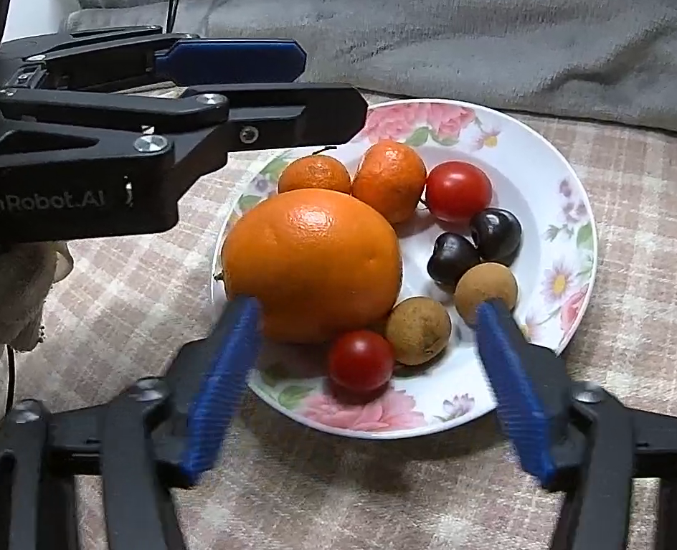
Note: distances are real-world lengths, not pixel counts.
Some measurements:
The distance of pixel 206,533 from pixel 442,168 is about 21 centimeters.
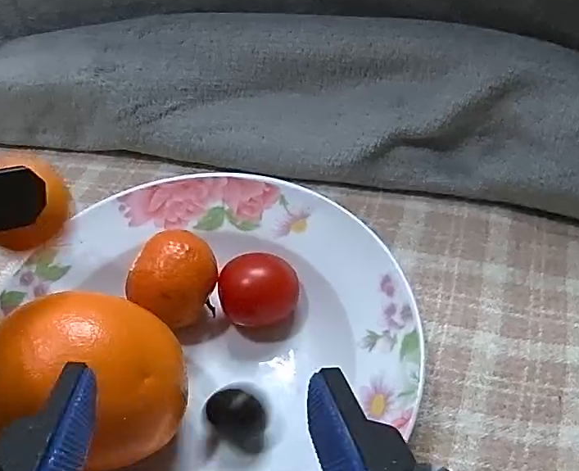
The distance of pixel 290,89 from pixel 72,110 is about 14 centimeters.
